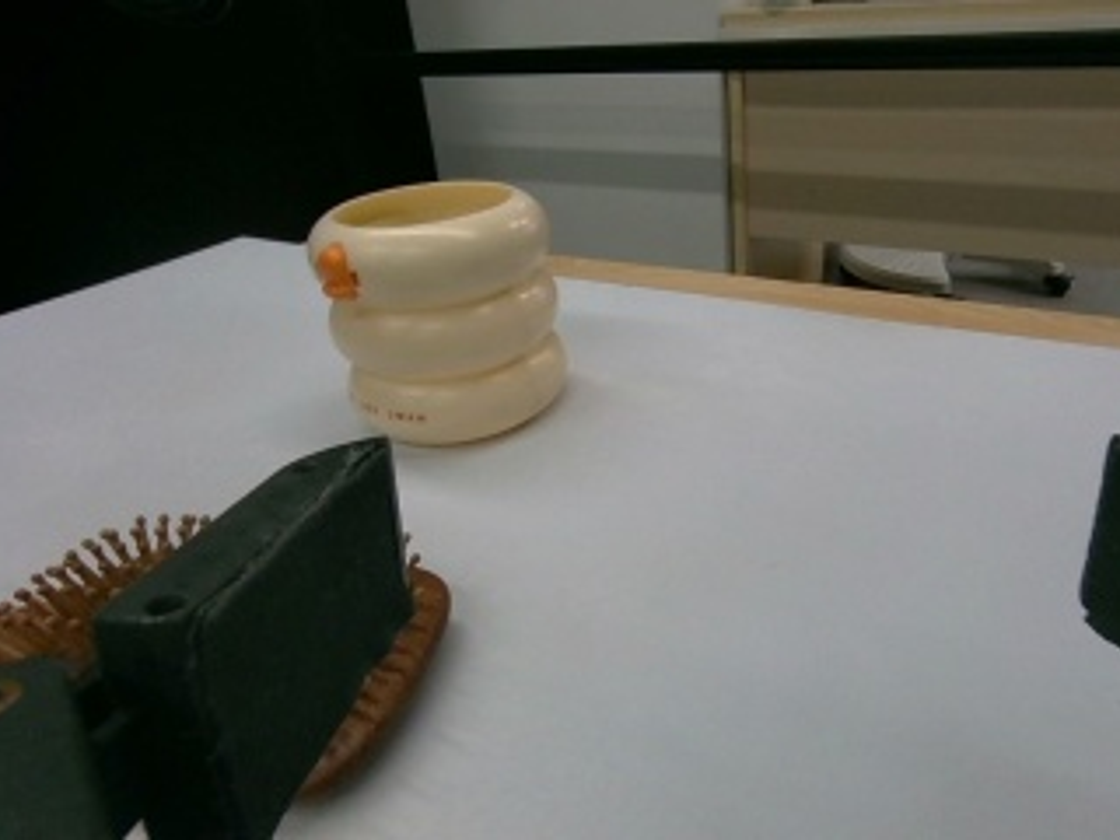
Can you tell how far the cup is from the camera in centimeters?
30.9 cm

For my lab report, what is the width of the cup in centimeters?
9.6 cm

